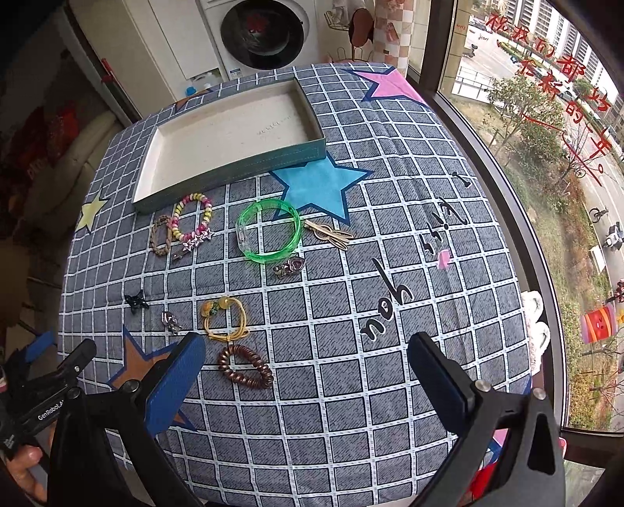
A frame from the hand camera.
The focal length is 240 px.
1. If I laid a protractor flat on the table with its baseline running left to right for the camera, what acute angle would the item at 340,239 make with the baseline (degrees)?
27°
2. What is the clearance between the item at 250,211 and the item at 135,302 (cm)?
14.2 cm
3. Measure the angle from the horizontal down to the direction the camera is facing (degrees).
67°
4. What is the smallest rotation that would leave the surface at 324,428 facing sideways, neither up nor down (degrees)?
90°
